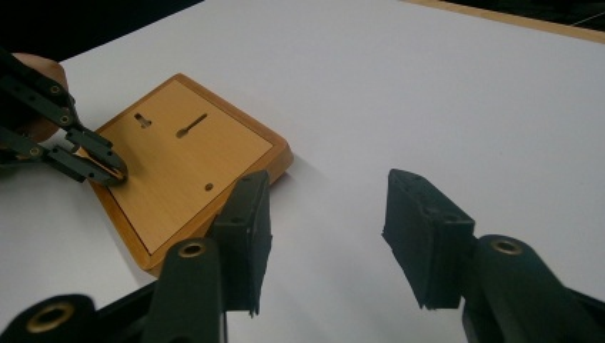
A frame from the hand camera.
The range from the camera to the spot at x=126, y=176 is 23.9 cm.
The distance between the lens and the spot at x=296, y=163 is 24.8 cm.
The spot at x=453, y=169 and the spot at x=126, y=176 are 24.4 cm apart.
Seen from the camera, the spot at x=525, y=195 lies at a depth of 19.7 cm.
